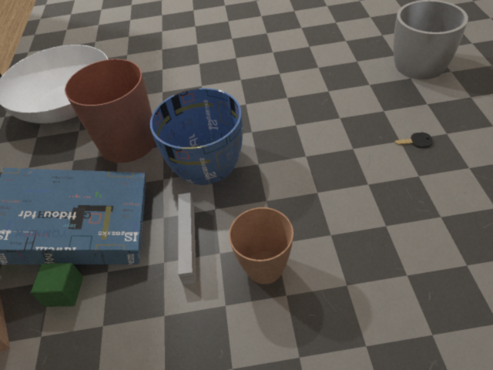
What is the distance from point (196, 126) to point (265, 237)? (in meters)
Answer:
0.196 metres
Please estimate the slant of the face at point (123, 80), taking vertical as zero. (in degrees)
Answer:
3°
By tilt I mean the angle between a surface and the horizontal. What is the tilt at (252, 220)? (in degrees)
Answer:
83°
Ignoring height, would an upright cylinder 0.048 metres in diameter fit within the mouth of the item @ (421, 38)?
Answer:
yes
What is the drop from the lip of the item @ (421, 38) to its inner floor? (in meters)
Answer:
0.074 metres
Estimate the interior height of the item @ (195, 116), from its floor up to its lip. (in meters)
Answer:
0.072 metres
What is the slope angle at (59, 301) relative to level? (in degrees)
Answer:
90°
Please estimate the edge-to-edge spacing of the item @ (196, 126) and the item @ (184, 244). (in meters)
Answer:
0.022 metres
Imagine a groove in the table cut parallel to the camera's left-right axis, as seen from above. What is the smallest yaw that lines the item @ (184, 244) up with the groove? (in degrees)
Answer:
84°
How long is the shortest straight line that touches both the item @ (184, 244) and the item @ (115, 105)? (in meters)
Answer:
0.105 metres
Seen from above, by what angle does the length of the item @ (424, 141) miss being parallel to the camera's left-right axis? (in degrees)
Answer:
1°
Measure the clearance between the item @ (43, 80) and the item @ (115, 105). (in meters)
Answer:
0.024 metres
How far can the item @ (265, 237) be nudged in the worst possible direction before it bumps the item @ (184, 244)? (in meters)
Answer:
0.046 metres
